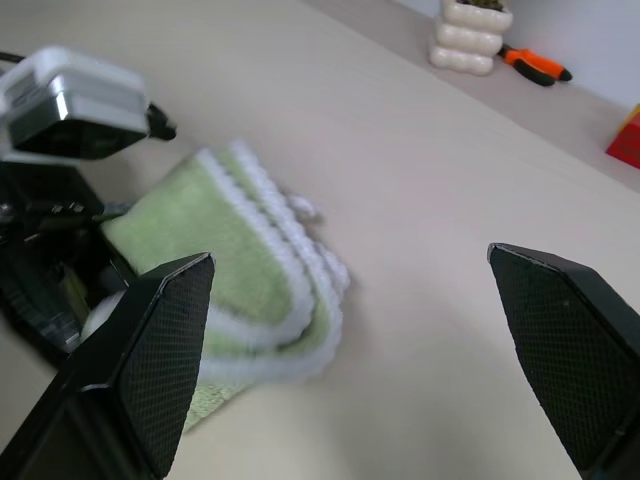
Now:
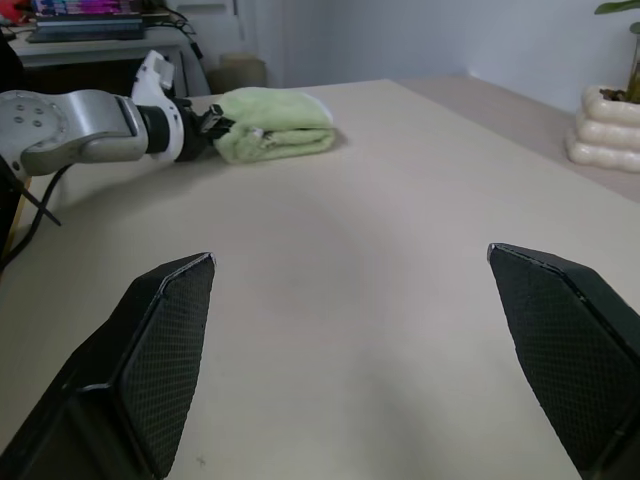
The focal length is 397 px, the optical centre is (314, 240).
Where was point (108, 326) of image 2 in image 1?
on the gripper
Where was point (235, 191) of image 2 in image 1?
hidden
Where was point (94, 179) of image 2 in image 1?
out of view
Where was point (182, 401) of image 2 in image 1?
on the gripper
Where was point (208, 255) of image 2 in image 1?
on the gripper
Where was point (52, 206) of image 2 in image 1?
out of view
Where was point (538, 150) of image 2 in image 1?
[403, 54]
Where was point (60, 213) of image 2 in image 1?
out of view
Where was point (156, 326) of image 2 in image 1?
on the gripper
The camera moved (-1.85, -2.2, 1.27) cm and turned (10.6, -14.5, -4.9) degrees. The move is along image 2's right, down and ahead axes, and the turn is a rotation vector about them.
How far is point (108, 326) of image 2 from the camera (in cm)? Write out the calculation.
Match in image 1: it moves with the camera, so can't triangulate
Depth by eye ≈ 6.4 cm
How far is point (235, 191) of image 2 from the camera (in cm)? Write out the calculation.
Match in image 1: hidden, so can't triangulate
Depth by eye ≈ 40.9 cm
